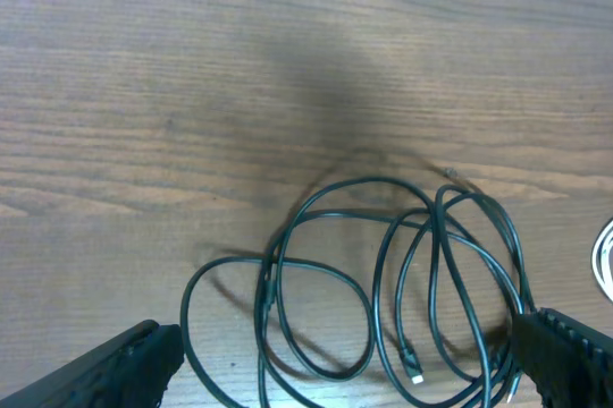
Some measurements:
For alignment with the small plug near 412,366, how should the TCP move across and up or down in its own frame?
Right by 5.1 centimeters, down by 16.1 centimeters.
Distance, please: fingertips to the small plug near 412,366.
Approximately 21.0 centimeters.
